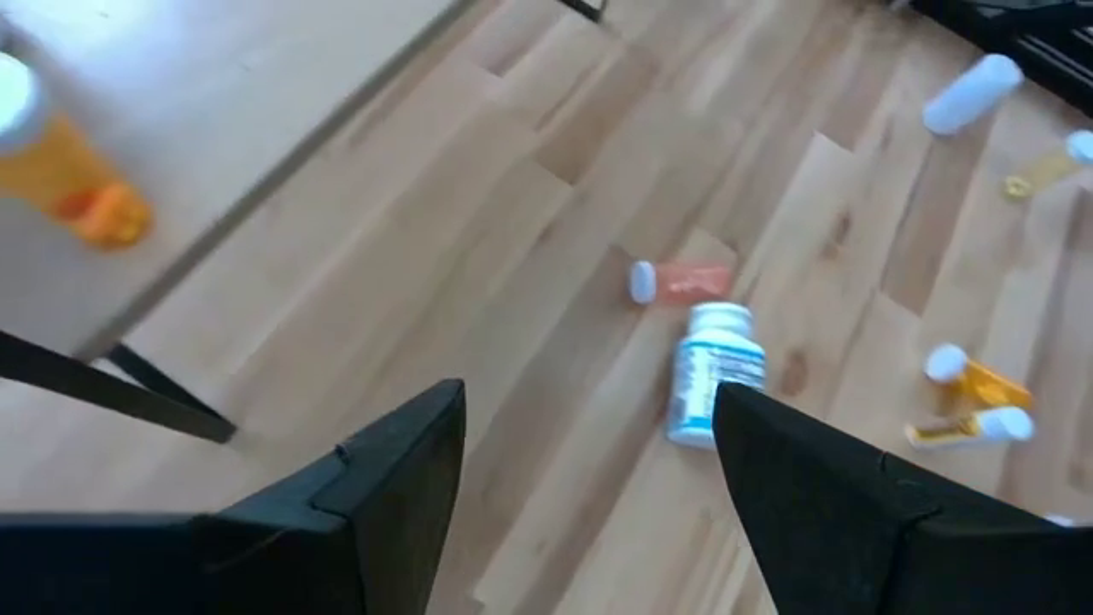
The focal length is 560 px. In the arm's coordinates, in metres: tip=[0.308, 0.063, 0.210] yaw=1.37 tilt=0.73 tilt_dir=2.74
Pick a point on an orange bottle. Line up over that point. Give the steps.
Orange bottle: pixel (58, 176)
Where the gripper would land: (502, 484)
Offset right in the image ≈ -0.137 m
Offset up in the image ≈ 0.065 m
Image right, in the arm's axes = (cos(yaw), sin(yaw)) = (cos(1.37), sin(1.37)) = (0.199, 0.980)
Image up, in the arm's axes = (-sin(yaw), cos(yaw)) = (-0.980, 0.199)
Move = offset right * image right + offset up * image up = -0.137 * (0.199, 0.980) + 0.065 * (-0.980, 0.199) = (-0.091, -0.121) m
Goal = tip + move = (0.308, 0.063) + (-0.091, -0.121) = (0.217, -0.058) m
Distance to move = sqrt((-0.091)^2 + (-0.121)^2) = 0.151 m
Lined up already (within 0.02 m)? 0.151 >= 0.02, so no
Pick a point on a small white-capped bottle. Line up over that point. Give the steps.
Small white-capped bottle: pixel (719, 356)
Where the gripper would land: (502, 484)
Offset right in the image ≈ 0.122 m
Offset up in the image ≈ 0.070 m
Image right, in the arm's axes = (cos(yaw), sin(yaw)) = (cos(1.37), sin(1.37)) = (0.199, 0.980)
Image up, in the arm's axes = (-sin(yaw), cos(yaw)) = (-0.980, 0.199)
Move = offset right * image right + offset up * image up = 0.122 * (0.199, 0.980) + 0.070 * (-0.980, 0.199) = (-0.044, 0.133) m
Goal = tip + move = (0.308, 0.063) + (-0.044, 0.133) = (0.264, 0.196) m
Distance to move = sqrt((-0.044)^2 + 0.133^2) = 0.140 m
Lined up already (within 0.02 m)? 0.140 >= 0.02, so no
